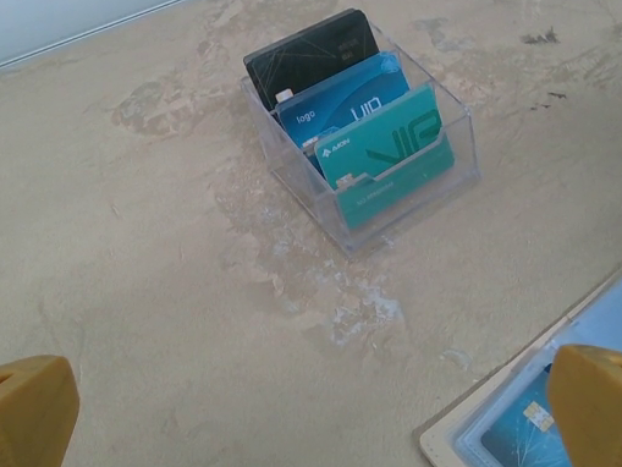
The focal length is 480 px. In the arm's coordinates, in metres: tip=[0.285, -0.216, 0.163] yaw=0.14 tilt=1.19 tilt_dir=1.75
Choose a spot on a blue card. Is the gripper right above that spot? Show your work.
Blue card: at (345, 103)
Going straight down, the gripper lands: below the picture
Gap right in the picture ≈ 0.015 m
Gap up in the picture ≈ 0.200 m
Picture right, in the arm's axes = (cos(yaw), sin(yaw)) = (cos(0.14), sin(0.14)) = (0.990, 0.140)
Picture up, in the arm's axes = (-sin(yaw), cos(yaw)) = (-0.140, 0.990)
Move = gap right × picture right + gap up × picture up = 0.015 × (0.990, 0.140) + 0.200 × (-0.140, 0.990) = (-0.013, 0.200) m
New position = tip + move = (0.285, -0.216) + (-0.013, 0.200) = (0.272, -0.016) m
Distance to move = √((-0.013)² + 0.200²) = 0.200 m
Lined up (within 0.02 m)? 0.200 ≥ 0.02, so no
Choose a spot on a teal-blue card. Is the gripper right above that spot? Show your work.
Teal-blue card: at (528, 438)
Going straight down, the gripper lands: below the picture
Gap right in the picture ≈ 0.084 m
Gap up in the picture ≈ 0.022 m
Picture right, in the arm's axes = (cos(yaw), sin(yaw)) = (cos(0.14), sin(0.14)) = (0.990, 0.140)
Picture up, in the arm's axes = (-sin(yaw), cos(yaw)) = (-0.140, 0.990)
Move = gap right × picture right + gap up × picture up = 0.084 × (0.990, 0.140) + 0.022 × (-0.140, 0.990) = (0.080, 0.034) m
New position = tip + move = (0.285, -0.216) + (0.080, 0.034) = (0.365, -0.182) m
Distance to move = √(0.080² + 0.034²) = 0.087 m
Lined up (within 0.02 m)? 0.087 ≥ 0.02, so no
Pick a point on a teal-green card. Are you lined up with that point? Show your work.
Teal-green card: at (394, 157)
Going straight down, the gripper lands: below the picture
Gap right in the picture ≈ 0.043 m
Gap up in the picture ≈ 0.175 m
Picture right, in the arm's axes = (cos(yaw), sin(yaw)) = (cos(0.14), sin(0.14)) = (0.990, 0.140)
Picture up, in the arm's axes = (-sin(yaw), cos(yaw)) = (-0.140, 0.990)
Move = gap right × picture right + gap up × picture up = 0.043 × (0.990, 0.140) + 0.175 × (-0.140, 0.990) = (0.018, 0.179) m
New position = tip + move = (0.285, -0.216) + (0.018, 0.179) = (0.303, -0.037) m
Distance to move = √(0.018² + 0.179²) = 0.180 m
Lined up (within 0.02 m)? 0.180 ≥ 0.02, so no
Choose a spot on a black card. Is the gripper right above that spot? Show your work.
Black card: at (314, 58)
Going straight down, the gripper lands: below the picture
Gap right in the picture ≈ -0.002 m
Gap up in the picture ≈ 0.231 m
Picture right, in the arm's axes = (cos(yaw), sin(yaw)) = (cos(0.14), sin(0.14)) = (0.990, 0.140)
Picture up, in the arm's axes = (-sin(yaw), cos(yaw)) = (-0.140, 0.990)
Move = gap right × picture right + gap up × picture up = -0.002 × (0.990, 0.140) + 0.231 × (-0.140, 0.990) = (-0.034, 0.228) m
New position = tip + move = (0.285, -0.216) + (-0.034, 0.228) = (0.251, 0.012) m
Distance to move = √((-0.034)² + 0.228²) = 0.231 m
Lined up (within 0.02 m)? 0.231 ≥ 0.02, so no
